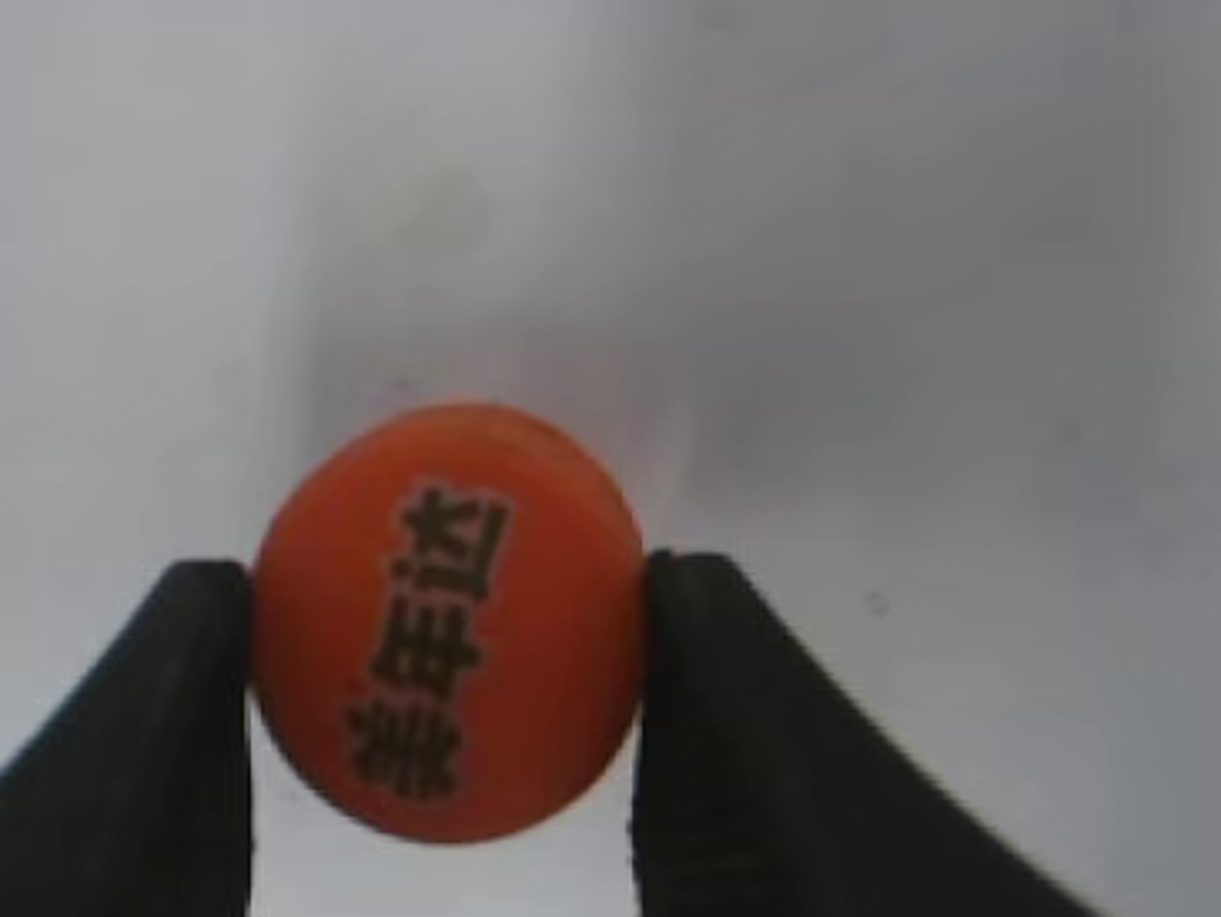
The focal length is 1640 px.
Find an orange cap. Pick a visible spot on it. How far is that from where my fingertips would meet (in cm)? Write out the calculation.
Where the fingertips would meet: pixel (453, 688), depth ≈ 12.1 cm
Orange cap: pixel (449, 573), depth ≈ 11.1 cm
Forward = object depth − fingertip depth = 11.1 − 12.1 = -1.0 cm
Right of the fingertips ≈ 0.0 cm
Down from the fingertips ≈ -1.0 cm
Straight-line distance = √(forward² + right² + down²) = √((-1.0)² + 0.0² + (-1.0)²) = 1.4 cm
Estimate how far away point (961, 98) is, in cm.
14.6
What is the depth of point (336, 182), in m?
0.154
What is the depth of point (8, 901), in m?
0.077
